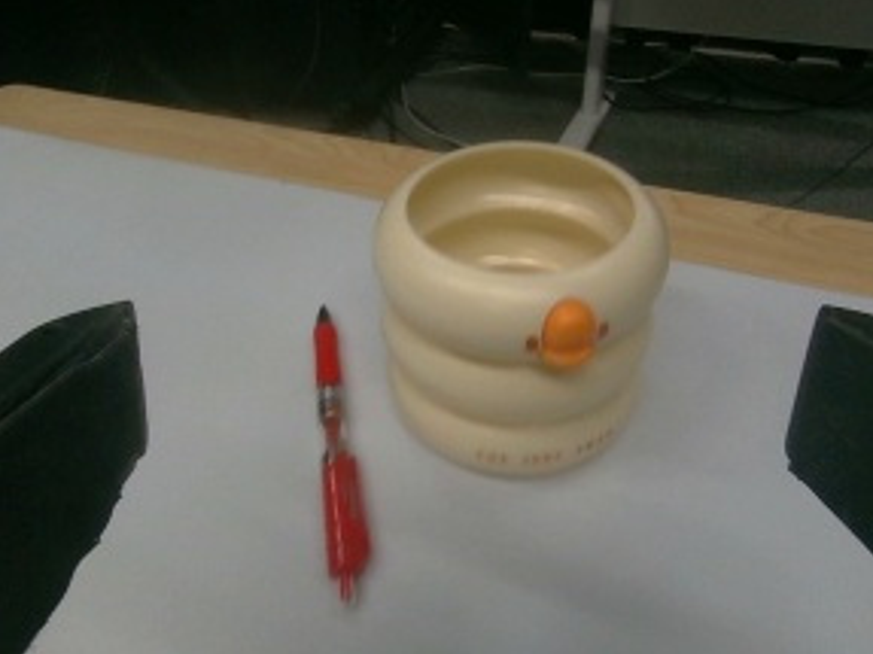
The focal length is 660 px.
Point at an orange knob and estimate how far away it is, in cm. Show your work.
Location: (570, 330)
Endpoints: (545, 367), (588, 308)
Apparent size = sqrt((588 - 545)^2 + (367 - 308)^2) = 73 px
True size ≈ 2.3 cm
Distance from the camera = focal length * true size / apparent size = 660 * 2.3 / 73 = 20.8 cm
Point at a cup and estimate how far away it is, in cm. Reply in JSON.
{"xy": [524, 323], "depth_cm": 20.2}
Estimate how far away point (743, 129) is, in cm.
166.5
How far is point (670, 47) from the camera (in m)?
2.00
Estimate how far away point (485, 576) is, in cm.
23.2
